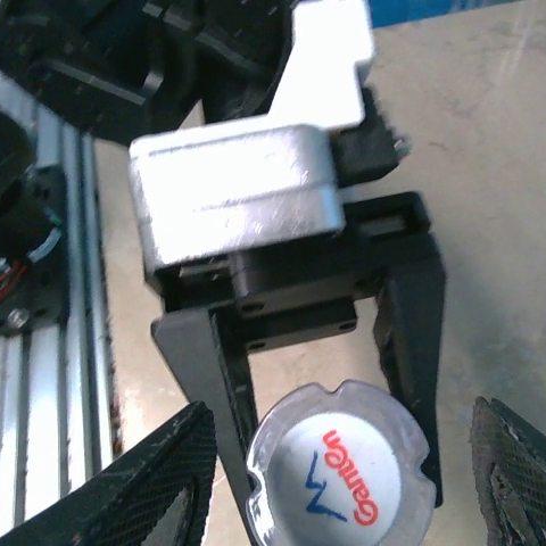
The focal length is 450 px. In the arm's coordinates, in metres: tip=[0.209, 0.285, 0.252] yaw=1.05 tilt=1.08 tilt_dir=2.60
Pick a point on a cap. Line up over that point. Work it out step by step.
Cap: pixel (342, 484)
Where the gripper would land: (341, 444)
Error right in the image ≈ 0.001 m
Error up in the image ≈ -0.009 m
Image right, in the arm's axes = (cos(yaw), sin(yaw)) = (cos(1.05), sin(1.05)) = (0.498, 0.867)
Image up, in the arm's axes = (-sin(yaw), cos(yaw)) = (-0.867, 0.498)
Move = error right · image right + error up · image up = 0.001 · (0.498, 0.867) + (-0.009) · (-0.867, 0.498) = (0.008, -0.004) m
New position = tip + move = (0.209, 0.285) + (0.008, -0.004) = (0.217, 0.281) m
Distance to move = √(0.008² + (-0.004)²) = 0.009 m
Lined up before the move (within 0.02 m)? 0.009 < 0.02, so yes
